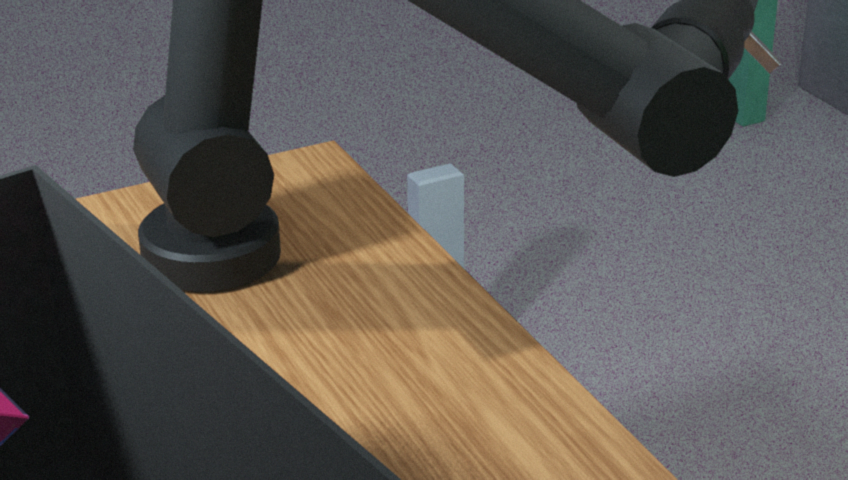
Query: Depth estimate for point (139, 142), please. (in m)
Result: around 1.25 metres
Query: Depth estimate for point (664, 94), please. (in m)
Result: around 1.12 metres
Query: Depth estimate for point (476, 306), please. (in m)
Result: around 1.22 metres
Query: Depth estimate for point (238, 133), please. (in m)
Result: around 1.20 metres
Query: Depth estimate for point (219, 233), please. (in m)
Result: around 1.22 metres
